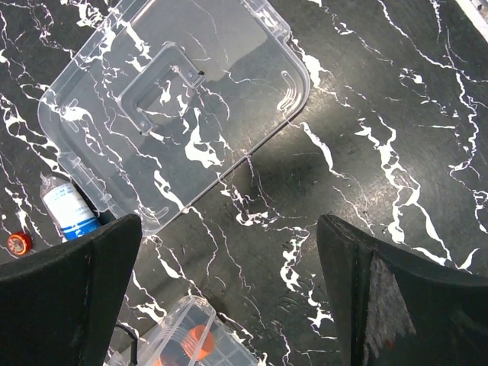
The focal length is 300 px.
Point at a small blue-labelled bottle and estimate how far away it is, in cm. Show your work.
Position in the image: (69, 210)
Edges: (52, 215), (81, 196)
Size in pixels = sqrt((81 - 52)^2 + (215 - 196)^2) = 35 px
Real size ≈ 3.3 cm
Distance from the camera = focal length * real size / size in pixels = 300 * 3.3 / 35 = 28.3 cm
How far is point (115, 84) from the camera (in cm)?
29.1
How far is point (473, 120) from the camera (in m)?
0.240
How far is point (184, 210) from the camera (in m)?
0.302
